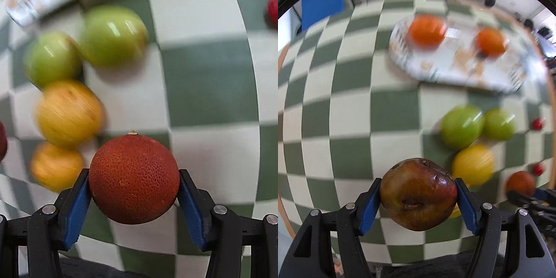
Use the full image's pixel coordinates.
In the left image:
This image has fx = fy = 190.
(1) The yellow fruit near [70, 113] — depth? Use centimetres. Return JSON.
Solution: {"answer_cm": 14.9}
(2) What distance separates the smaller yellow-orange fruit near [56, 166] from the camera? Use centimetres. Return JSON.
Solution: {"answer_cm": 17.2}
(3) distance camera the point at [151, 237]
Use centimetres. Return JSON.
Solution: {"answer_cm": 20.7}
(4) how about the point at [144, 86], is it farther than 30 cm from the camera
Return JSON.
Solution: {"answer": false}
